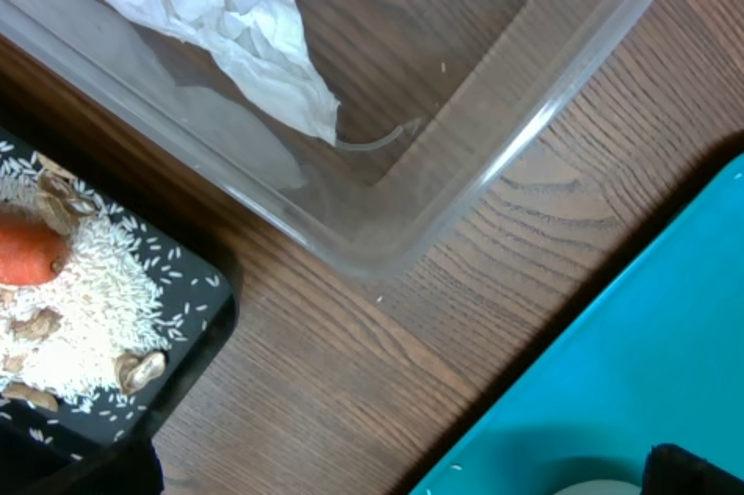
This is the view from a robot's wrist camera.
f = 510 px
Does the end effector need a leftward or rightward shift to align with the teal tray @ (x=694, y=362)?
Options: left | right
right
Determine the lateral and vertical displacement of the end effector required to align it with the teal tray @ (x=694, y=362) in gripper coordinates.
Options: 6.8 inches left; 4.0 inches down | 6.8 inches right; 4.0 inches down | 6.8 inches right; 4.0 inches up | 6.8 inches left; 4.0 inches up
6.8 inches right; 4.0 inches down
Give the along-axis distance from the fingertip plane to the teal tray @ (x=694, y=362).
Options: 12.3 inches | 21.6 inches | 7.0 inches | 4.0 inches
7.0 inches
